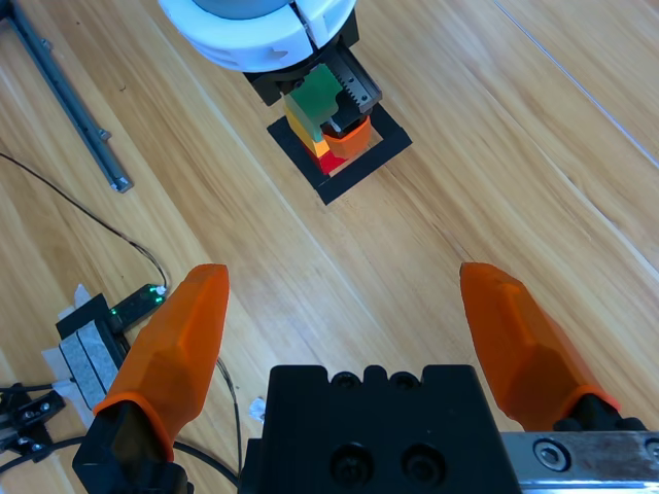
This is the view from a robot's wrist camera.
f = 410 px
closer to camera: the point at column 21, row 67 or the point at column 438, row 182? point at column 438, row 182
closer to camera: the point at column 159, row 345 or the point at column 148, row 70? point at column 159, row 345
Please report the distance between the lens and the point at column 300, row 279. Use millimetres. 375
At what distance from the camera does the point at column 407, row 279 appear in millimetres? 364
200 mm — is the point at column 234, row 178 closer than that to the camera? No
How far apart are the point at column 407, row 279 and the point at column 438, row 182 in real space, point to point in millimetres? 95
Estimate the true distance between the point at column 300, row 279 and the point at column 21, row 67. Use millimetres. 398
